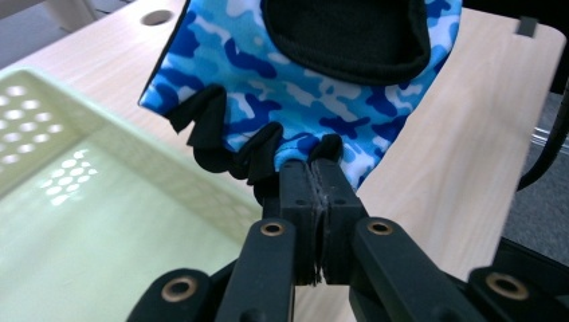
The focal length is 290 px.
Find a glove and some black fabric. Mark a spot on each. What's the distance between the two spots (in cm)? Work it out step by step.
Glove: at (297, 77), depth ≈ 11.8 cm
Black fabric: at (358, 39), depth ≈ 12.0 cm
Difference across the image ≈ 3.0 cm
Depth difference = 12.0 - 11.8 = 0.2 cm
Distance = √(difference across the image² + depth difference²) = √(3.0² + 0.2²) = 3.0 cm
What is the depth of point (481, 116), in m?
0.288
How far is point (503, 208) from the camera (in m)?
0.229
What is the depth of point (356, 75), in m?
0.117
